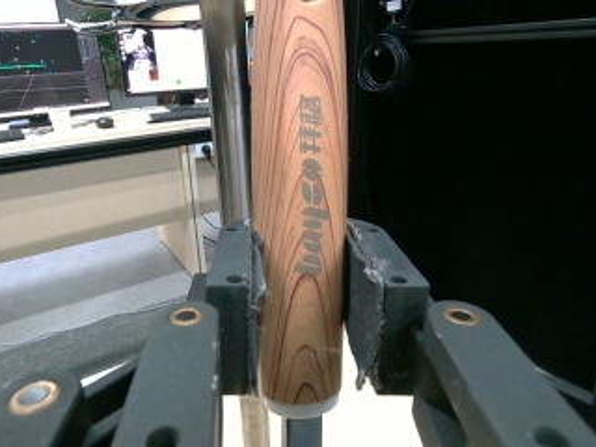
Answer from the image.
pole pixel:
(226, 112)
